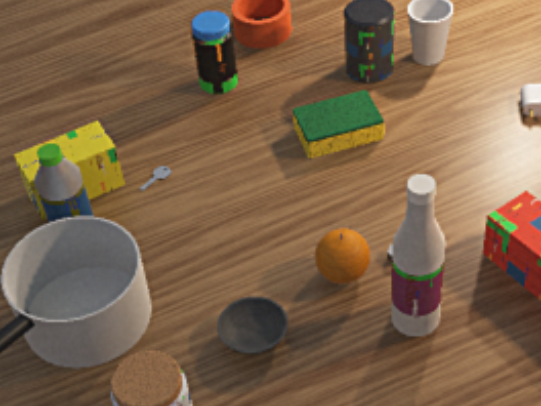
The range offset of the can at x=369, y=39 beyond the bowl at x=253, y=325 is 0.25 m.
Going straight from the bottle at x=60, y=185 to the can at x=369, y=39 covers 0.51 m.
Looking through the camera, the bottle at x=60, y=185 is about 1.34 m away.
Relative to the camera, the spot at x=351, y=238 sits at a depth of 1.29 m.
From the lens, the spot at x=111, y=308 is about 1.21 m away.
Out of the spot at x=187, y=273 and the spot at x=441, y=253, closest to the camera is the spot at x=441, y=253.
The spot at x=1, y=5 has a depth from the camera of 1.83 m.
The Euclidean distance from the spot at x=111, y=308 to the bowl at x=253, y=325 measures 0.18 m.
